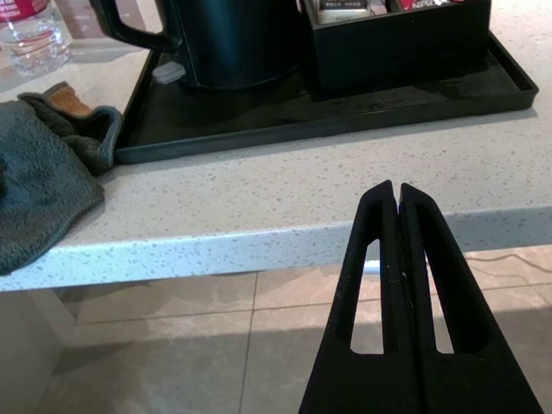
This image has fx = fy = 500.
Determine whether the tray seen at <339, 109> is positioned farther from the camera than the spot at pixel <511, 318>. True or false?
false
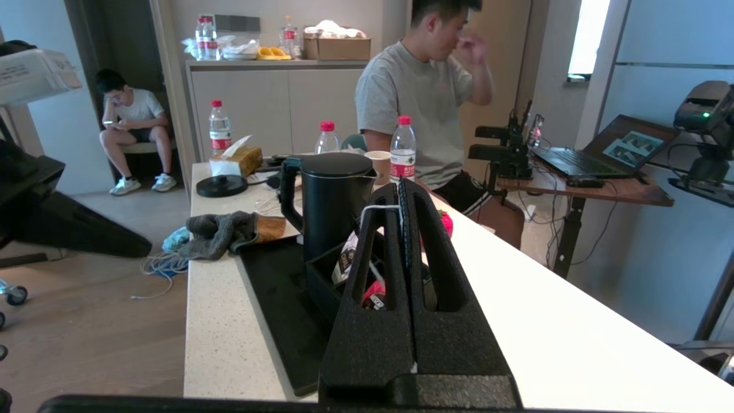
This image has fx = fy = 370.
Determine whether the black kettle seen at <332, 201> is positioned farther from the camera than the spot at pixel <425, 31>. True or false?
false
